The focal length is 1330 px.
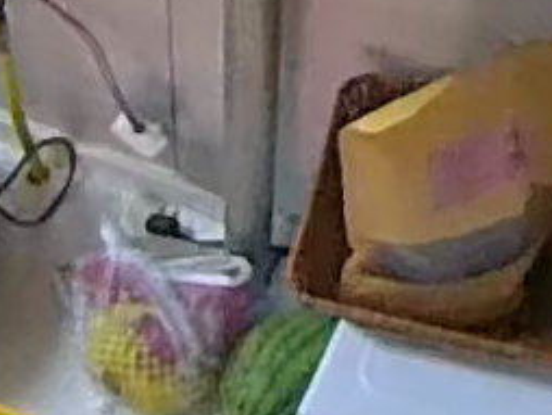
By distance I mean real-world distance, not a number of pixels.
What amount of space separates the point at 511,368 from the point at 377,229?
0.613 feet

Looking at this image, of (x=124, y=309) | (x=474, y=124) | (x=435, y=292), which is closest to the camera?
(x=474, y=124)

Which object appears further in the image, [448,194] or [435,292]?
[435,292]

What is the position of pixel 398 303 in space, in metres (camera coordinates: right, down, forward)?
(0.096, 0.075, 1.053)

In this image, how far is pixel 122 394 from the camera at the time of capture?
1329 mm

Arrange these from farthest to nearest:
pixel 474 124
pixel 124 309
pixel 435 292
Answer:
pixel 124 309 > pixel 435 292 > pixel 474 124

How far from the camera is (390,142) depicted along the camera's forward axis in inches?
35.01

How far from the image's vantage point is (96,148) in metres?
1.50

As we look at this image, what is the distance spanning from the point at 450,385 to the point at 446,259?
10.8 cm

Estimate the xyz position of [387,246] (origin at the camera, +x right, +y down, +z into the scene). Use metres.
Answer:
(0.082, 0.029, 0.991)

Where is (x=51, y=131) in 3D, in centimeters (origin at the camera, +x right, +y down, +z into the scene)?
(-25.5, -8.6, 150.4)

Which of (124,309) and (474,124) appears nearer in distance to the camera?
(474,124)

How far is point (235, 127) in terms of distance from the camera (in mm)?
1218

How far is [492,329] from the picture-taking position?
1069 mm

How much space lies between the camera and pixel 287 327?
1288mm

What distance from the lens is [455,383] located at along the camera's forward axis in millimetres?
1052

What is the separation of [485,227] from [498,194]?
0.04 meters

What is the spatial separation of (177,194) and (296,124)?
27.1cm

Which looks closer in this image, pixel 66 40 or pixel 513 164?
pixel 513 164

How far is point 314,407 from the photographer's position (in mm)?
1066

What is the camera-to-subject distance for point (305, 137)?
4.206ft

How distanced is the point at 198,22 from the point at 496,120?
429 mm
